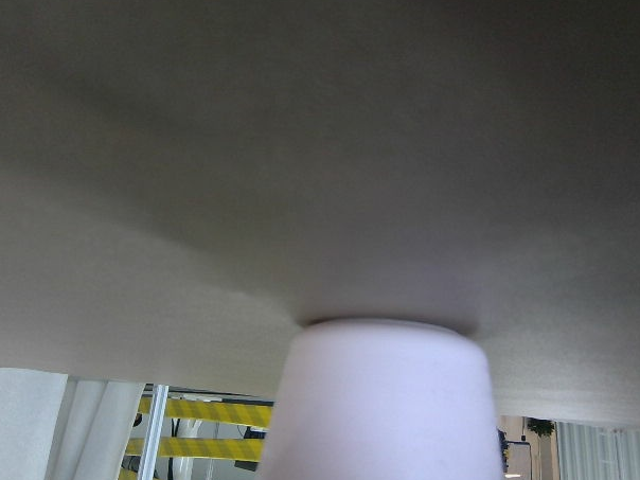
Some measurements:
**How far off is the spot at pixel (409, 277) from the spot at pixel (6, 216)?
A) 40 mm
B) 71 mm**
B) 71 mm

**How far off is the spot at pixel (200, 272) from the spot at pixel (215, 14)?
A) 74 mm
B) 117 mm
C) 47 mm**
A) 74 mm

**How far off is the spot at pixel (434, 427) from the spot at pixel (379, 249)?
A) 47 mm
B) 23 mm**
A) 47 mm

**Which sits closer to the camera, the spot at pixel (409, 277) or the spot at pixel (215, 14), in this frame?
A) the spot at pixel (409, 277)
B) the spot at pixel (215, 14)**
B) the spot at pixel (215, 14)

**I'm trying to tell which is farther from the camera, the spot at pixel (200, 272) or the spot at pixel (83, 99).
A) the spot at pixel (83, 99)
B) the spot at pixel (200, 272)**
B) the spot at pixel (200, 272)

**What is the depth value of the spot at pixel (379, 249)?
A) 80 mm
B) 141 mm**
A) 80 mm

**In this picture, how far from the camera is the spot at pixel (6, 216)?
A) 870 mm
B) 82 mm
C) 180 mm
D) 395 mm**
B) 82 mm

